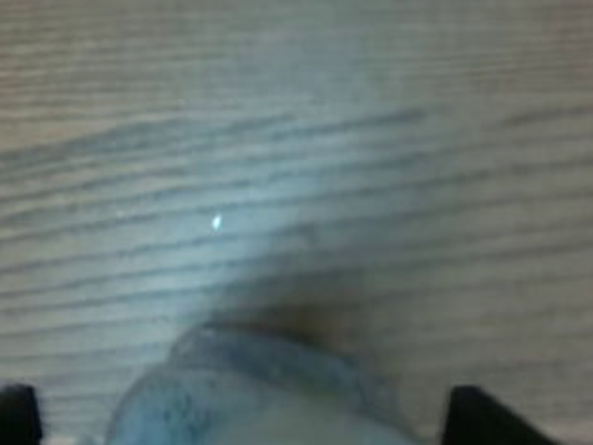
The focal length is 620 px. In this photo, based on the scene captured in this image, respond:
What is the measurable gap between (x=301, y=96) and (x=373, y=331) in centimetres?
9.3

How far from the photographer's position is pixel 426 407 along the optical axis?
235mm

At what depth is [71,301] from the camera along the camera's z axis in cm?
23.2

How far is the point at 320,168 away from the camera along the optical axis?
0.238 metres

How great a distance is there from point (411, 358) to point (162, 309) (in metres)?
0.095

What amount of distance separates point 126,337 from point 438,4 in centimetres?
17.6

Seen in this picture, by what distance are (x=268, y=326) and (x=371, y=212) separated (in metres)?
0.058

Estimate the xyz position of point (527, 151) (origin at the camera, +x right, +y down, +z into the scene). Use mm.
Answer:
(86, -27, 241)

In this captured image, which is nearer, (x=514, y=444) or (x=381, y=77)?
(x=514, y=444)

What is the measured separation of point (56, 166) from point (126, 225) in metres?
0.037

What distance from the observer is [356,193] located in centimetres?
23.8

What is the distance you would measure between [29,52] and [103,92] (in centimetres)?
3.5

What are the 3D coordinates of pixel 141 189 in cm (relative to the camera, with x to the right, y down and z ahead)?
(-6.1, -1.3, 23.5)

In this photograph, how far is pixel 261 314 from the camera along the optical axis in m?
0.235

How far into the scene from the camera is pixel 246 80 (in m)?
0.239

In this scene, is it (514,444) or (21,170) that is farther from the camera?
(21,170)

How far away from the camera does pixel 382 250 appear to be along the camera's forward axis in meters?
0.237

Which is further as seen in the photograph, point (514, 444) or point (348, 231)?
point (348, 231)

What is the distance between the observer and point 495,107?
24.1cm

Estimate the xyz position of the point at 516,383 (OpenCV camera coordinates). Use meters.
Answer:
(0.079, 0.058, 0.236)

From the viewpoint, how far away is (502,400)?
23.6 cm
